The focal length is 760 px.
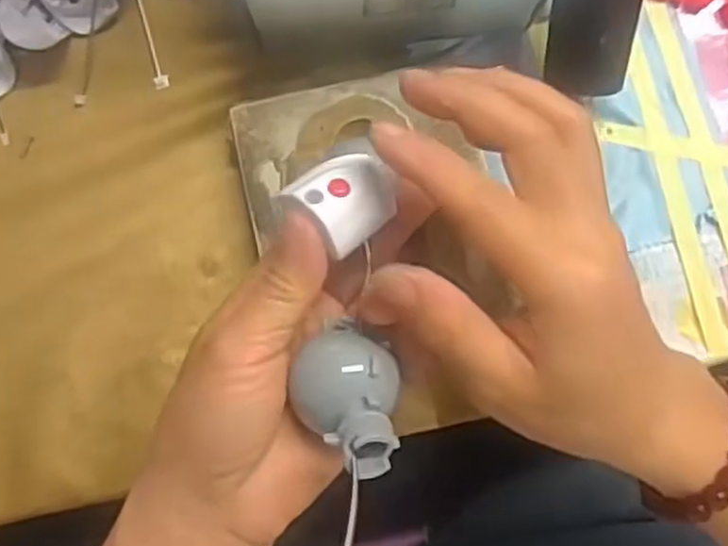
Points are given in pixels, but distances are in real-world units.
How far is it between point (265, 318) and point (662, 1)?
24.9 centimetres

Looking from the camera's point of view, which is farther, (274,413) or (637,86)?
(637,86)

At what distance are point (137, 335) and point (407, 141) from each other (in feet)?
0.563

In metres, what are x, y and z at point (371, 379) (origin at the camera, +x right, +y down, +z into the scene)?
(0.002, 0.032, 0.239)

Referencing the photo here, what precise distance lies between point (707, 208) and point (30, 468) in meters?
0.321

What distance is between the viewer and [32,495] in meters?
0.336

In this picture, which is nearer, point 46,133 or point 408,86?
point 408,86

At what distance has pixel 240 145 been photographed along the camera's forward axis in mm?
322

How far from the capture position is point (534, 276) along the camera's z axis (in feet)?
0.720

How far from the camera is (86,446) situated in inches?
13.27

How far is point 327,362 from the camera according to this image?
249 mm

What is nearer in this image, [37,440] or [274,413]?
[274,413]

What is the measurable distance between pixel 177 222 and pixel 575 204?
0.602 feet

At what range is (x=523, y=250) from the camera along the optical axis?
0.219 meters

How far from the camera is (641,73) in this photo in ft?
1.139

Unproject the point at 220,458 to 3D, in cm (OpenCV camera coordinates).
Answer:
(-4.5, 5.6, 23.9)

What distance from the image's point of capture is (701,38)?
357 mm

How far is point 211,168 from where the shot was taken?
342mm

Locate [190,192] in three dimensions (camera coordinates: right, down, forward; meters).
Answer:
(-0.080, -0.037, 0.341)

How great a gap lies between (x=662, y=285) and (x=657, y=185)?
0.045 meters

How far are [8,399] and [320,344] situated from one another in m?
0.169
